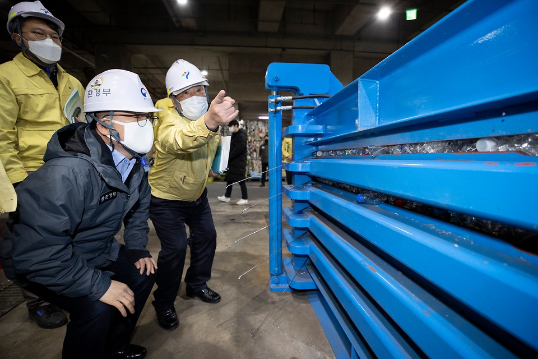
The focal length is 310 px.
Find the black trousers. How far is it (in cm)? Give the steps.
Position in the image: (177, 246)
Edges: (172, 305), (186, 201)
Size in the image = sqrt((186 - 172)^2 + (305 - 201)^2) = 105 px
Actual size: about 58.4 cm
Depth = focal length * actual size / size in the image = 310 * 58.4 / 105 = 172.4 cm
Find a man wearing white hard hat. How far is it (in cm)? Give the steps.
Position in the image: (185, 187)
Edges: (174, 328), (191, 64)
Size in the image = sqrt((191 - 174)^2 + (328 - 64)^2) = 265 px
Actual size: about 146.0 cm
Depth = focal length * actual size / size in the image = 310 * 146.0 / 265 = 170.8 cm
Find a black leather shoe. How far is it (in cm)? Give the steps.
Position in the image: (48, 316)
Edges: (28, 314), (66, 319)
Size in the image = sqrt((66 - 28)^2 + (319 - 314)^2) = 38 px
Actual size: about 21.4 cm
Depth = focal length * actual size / size in the image = 310 * 21.4 / 38 = 174.6 cm
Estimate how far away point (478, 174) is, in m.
0.702
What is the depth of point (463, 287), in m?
0.727
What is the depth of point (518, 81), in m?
0.729
